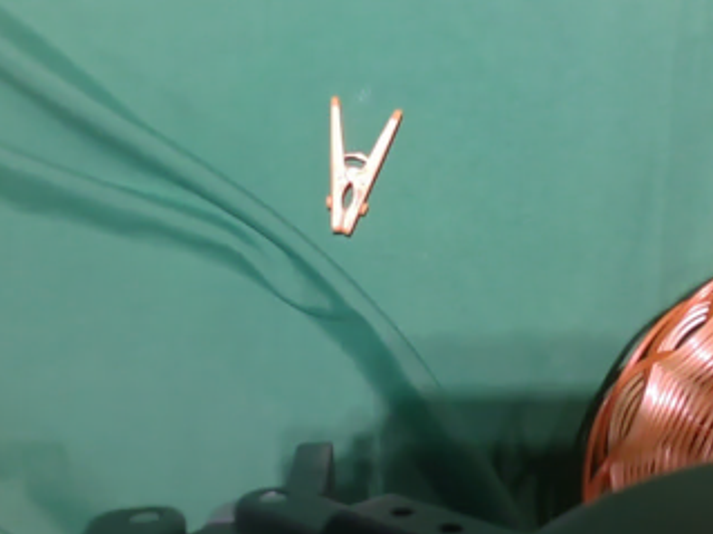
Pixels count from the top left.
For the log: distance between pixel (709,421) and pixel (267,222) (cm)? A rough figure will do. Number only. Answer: 20
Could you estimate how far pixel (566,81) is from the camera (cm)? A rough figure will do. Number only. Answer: 42
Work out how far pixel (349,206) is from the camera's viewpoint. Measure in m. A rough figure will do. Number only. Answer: 0.42
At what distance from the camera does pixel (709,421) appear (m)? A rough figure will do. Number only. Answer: 0.41
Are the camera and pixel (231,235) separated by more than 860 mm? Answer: No
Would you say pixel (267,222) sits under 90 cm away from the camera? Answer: Yes
